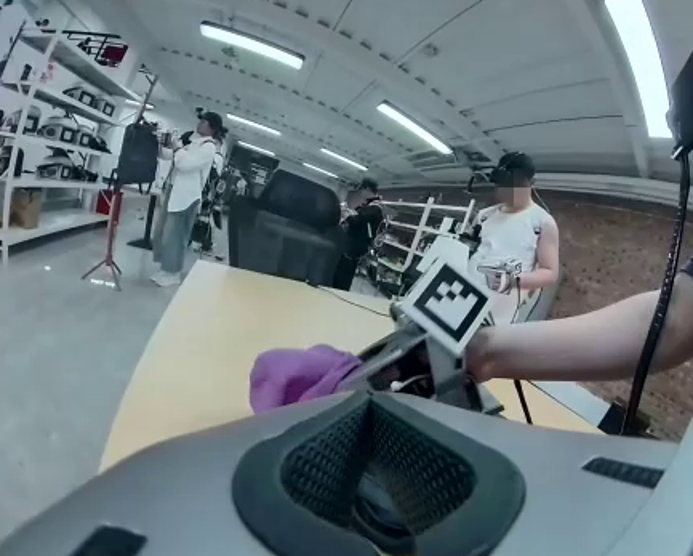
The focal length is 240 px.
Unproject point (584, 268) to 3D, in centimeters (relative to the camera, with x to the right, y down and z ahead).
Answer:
(277.2, -10.8, 207.4)

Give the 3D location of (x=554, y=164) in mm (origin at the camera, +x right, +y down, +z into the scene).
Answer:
(2870, -1603, 2489)

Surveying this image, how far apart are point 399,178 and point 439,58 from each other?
10.715 ft

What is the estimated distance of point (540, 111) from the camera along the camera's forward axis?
1.78m

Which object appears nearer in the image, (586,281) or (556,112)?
(556,112)

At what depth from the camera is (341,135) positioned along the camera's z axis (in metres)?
4.58

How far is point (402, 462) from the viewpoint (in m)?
0.08

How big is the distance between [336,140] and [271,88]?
6.089 ft

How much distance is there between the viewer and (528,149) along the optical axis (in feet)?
8.33

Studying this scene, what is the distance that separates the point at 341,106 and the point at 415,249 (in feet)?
9.04

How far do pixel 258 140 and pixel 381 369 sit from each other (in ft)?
21.03

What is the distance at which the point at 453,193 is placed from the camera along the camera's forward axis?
13.335ft

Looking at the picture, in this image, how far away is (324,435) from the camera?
7.7 centimetres

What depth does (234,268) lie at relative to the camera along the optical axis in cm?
83.7

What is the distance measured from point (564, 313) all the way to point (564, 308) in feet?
0.19

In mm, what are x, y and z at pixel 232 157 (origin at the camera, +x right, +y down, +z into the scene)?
(-2605, -2699, 4933)

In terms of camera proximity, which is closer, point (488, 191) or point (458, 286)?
point (458, 286)

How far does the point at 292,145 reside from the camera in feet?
17.02

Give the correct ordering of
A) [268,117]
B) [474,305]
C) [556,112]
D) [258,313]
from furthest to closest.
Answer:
[268,117]
[556,112]
[258,313]
[474,305]

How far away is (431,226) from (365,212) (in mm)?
1998

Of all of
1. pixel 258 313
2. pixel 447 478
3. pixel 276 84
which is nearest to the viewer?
pixel 447 478

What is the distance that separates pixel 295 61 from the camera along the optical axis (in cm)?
206.1

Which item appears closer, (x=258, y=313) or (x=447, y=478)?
(x=447, y=478)
